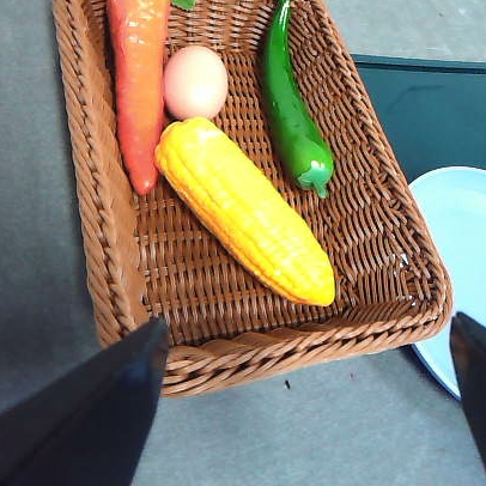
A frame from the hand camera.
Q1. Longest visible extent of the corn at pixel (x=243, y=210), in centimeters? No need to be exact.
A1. 14 cm

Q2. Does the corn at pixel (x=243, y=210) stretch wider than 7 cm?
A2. No

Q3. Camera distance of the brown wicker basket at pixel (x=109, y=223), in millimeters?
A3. 260 mm

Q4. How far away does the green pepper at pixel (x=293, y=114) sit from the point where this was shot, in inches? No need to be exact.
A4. 15 in

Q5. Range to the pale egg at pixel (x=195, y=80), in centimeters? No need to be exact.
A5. 35 cm

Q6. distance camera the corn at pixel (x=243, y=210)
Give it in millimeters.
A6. 306 mm

